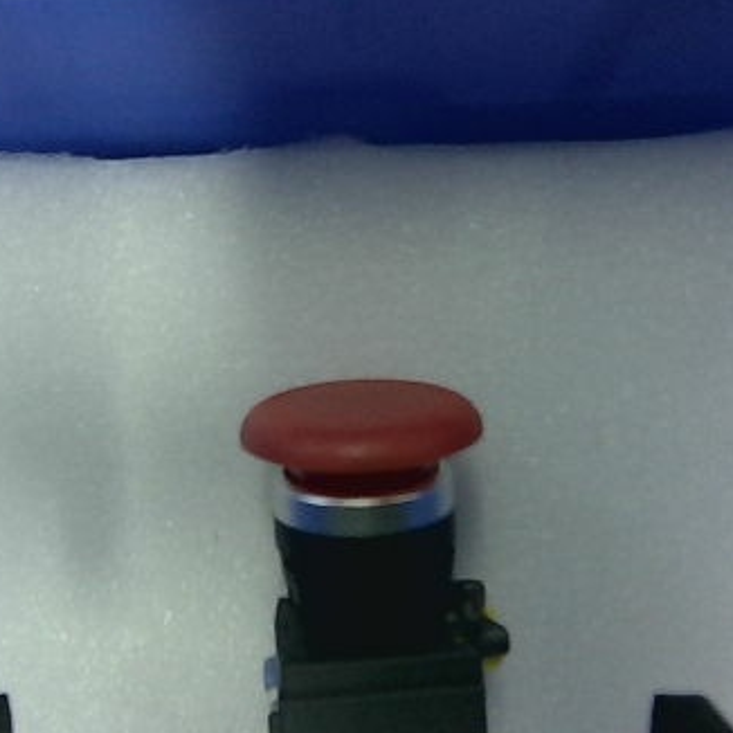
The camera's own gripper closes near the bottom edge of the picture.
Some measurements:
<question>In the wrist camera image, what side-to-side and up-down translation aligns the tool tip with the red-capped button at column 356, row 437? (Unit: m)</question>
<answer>0.003 metres to the right, then 0.041 metres up</answer>
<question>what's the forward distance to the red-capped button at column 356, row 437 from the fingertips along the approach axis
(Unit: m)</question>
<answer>0.014 metres</answer>
